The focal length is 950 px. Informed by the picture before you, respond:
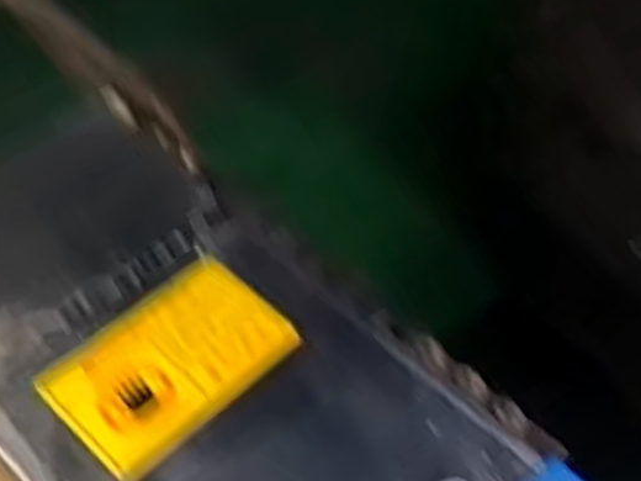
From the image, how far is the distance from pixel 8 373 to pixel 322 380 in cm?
17.5

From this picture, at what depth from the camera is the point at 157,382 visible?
56.2 cm

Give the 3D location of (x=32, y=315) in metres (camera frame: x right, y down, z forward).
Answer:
(-0.162, 0.042, 0.595)

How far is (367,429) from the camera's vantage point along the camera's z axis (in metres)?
0.524

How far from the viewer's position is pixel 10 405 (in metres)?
0.571

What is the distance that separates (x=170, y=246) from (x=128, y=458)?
13.6 cm

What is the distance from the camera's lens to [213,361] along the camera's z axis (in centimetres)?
56.5

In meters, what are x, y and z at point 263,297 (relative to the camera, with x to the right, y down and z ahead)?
(-0.032, 0.034, 0.586)

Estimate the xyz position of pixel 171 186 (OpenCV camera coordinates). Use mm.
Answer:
(-95, -36, 658)

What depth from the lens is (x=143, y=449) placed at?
542mm

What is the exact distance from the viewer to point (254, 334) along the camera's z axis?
57.1 centimetres

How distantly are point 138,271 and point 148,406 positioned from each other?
9.0cm

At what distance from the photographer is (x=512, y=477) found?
0.498 metres

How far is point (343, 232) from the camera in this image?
259.1 centimetres

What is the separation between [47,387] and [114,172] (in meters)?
0.165

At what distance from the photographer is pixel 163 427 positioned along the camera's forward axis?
549 mm

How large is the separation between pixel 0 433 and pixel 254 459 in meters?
0.140

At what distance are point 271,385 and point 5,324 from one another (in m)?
0.160
